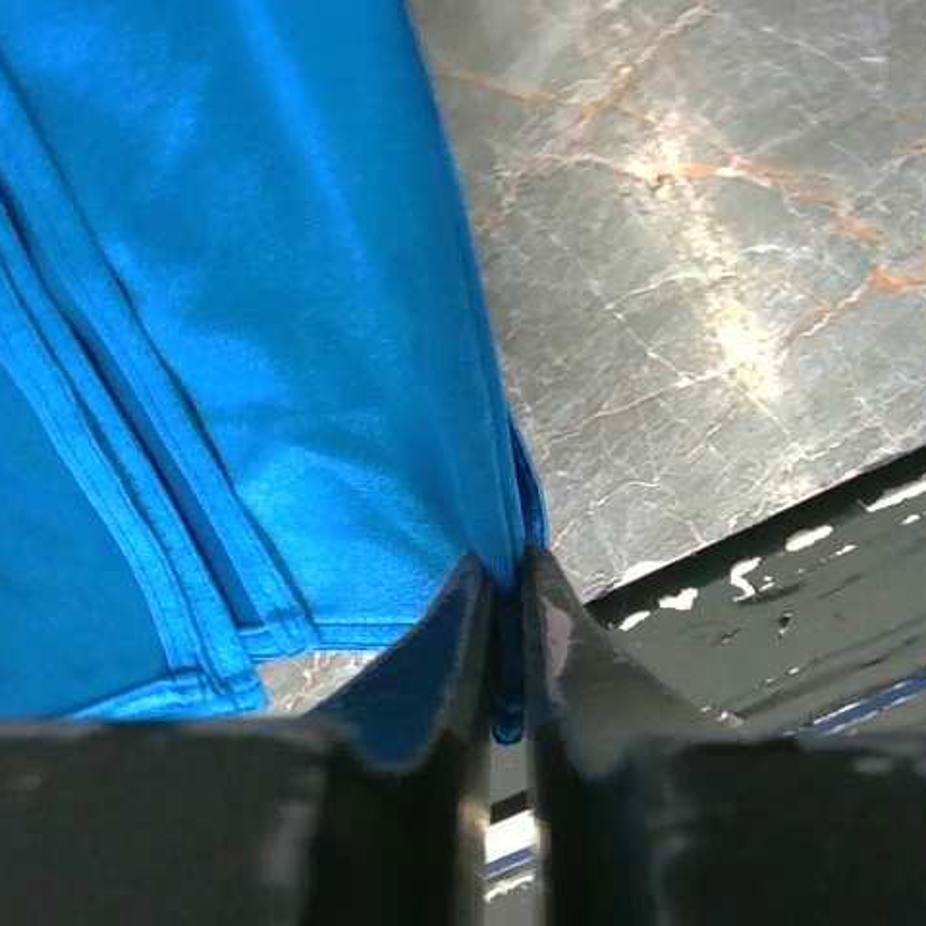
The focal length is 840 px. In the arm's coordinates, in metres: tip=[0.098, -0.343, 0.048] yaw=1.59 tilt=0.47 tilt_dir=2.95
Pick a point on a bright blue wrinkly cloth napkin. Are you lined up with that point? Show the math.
Bright blue wrinkly cloth napkin: at (93, 375)
Spot straight below the gripper: (491, 483)
Offset right in the picture ≈ -0.076 m
Offset up in the picture ≈ 0.028 m
Picture right, in the arm's axes = (cos(yaw), sin(yaw)) = (cos(1.59), sin(1.59)) = (-0.019, 1.000)
Picture up, in the arm's axes = (-sin(yaw), cos(yaw)) = (-1.000, -0.019)
Move = offset right · picture right + offset up · picture up = -0.076 · (-0.019, 1.000) + 0.028 · (-1.000, -0.019) = (-0.027, -0.077) m
Goal = tip + move = (0.098, -0.343) + (-0.027, -0.077) = (0.071, -0.420) m
Length of the move = √((-0.027)² + (-0.077)²) = 0.082 m
Lined up (within 0.02 m)? 0.082 ≥ 0.02, so no
